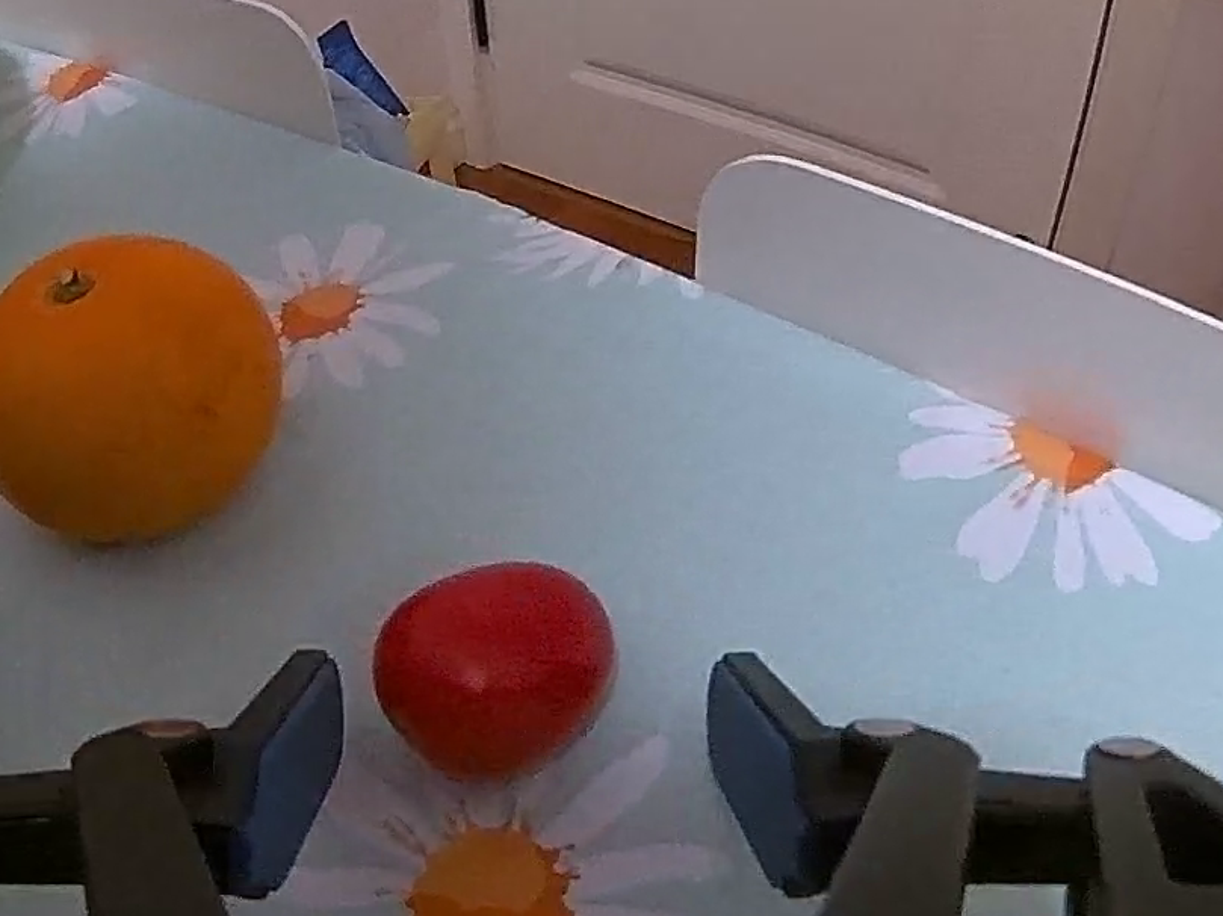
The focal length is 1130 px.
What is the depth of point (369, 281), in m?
0.244
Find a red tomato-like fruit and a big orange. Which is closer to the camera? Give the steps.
Red tomato-like fruit: pixel (496, 668), depth ≈ 15.2 cm
Big orange: pixel (126, 389), depth ≈ 17.5 cm
Compare the depths: 15.2 < 17.5
Answer: red tomato-like fruit
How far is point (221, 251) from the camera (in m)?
0.258
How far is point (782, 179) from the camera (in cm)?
20.6
